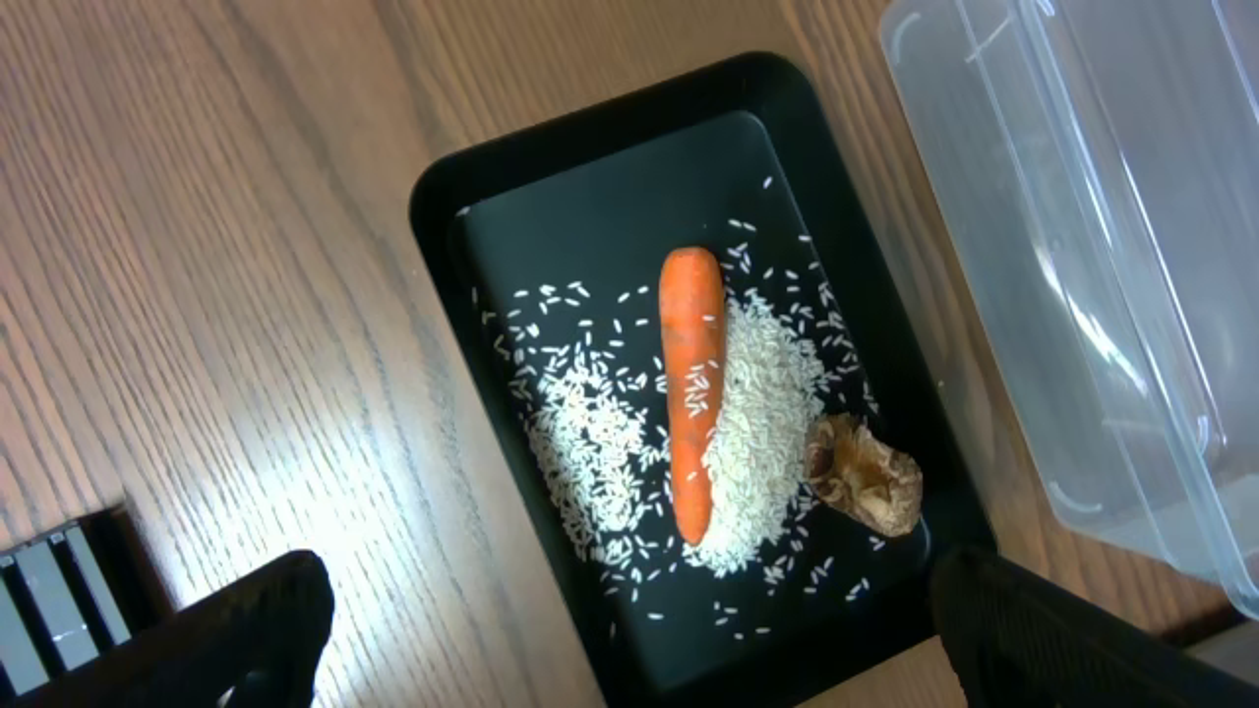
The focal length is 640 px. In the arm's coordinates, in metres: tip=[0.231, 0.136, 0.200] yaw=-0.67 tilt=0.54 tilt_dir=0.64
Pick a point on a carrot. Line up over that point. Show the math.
Carrot: at (693, 292)
Going straight down, the gripper lands at: (565, 454)
Offset right in the image ≈ 0.055 m
Offset up in the image ≈ 0.074 m
Image right, in the arm's axes = (cos(yaw), sin(yaw)) = (cos(-0.67), sin(-0.67)) = (0.784, -0.621)
Image up, in the arm's axes = (-sin(yaw), cos(yaw)) = (0.621, 0.784)
Move = offset right * image right + offset up * image up = 0.055 * (0.784, -0.621) + 0.074 * (0.621, 0.784) = (0.089, 0.024) m
New position = tip + move = (0.231, 0.136) + (0.089, 0.024) = (0.320, 0.160) m
Distance to move = sqrt(0.089^2 + 0.024^2) = 0.092 m
Already lined up (within 0.02 m)? 0.092 >= 0.02, so no
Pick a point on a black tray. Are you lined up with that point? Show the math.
Black tray: at (561, 205)
Going straight down, the gripper lands at: (565, 454)
Offset right in the image ≈ -0.004 m
Offset up in the image ≈ 0.118 m
Image right, in the arm's axes = (cos(yaw), sin(yaw)) = (cos(-0.67), sin(-0.67)) = (0.784, -0.621)
Image up, in the arm's axes = (-sin(yaw), cos(yaw)) = (0.621, 0.784)
Move = offset right * image right + offset up * image up = -0.004 * (0.784, -0.621) + 0.118 * (0.621, 0.784) = (0.070, 0.095) m
New position = tip + move = (0.231, 0.136) + (0.070, 0.095) = (0.301, 0.231) m
Distance to move = sqrt(0.070^2 + 0.095^2) = 0.118 m
Lined up (within 0.02 m)? 0.118 >= 0.02, so no
